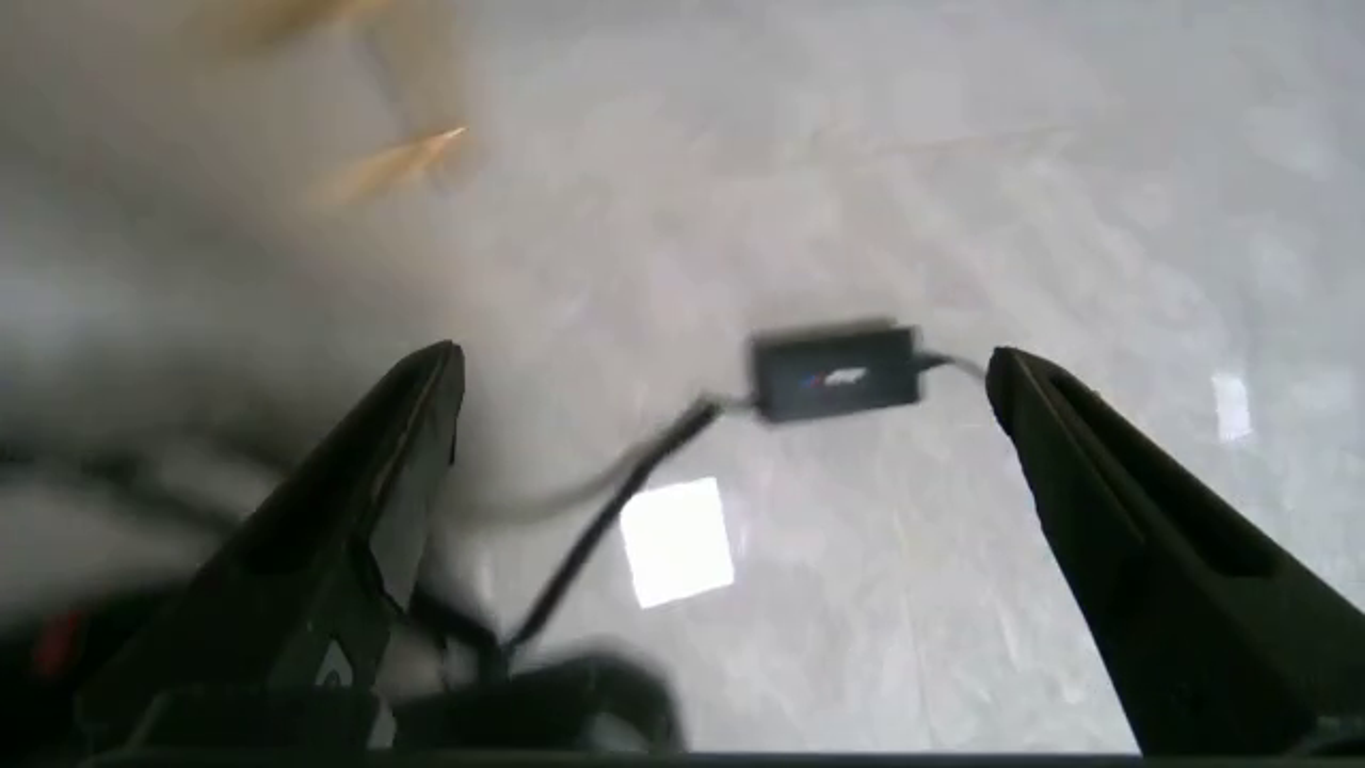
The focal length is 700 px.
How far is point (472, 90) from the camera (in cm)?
75.8
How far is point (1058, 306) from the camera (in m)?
0.937
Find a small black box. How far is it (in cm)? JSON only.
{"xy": [832, 372], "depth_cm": 85.5}
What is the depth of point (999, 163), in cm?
92.8
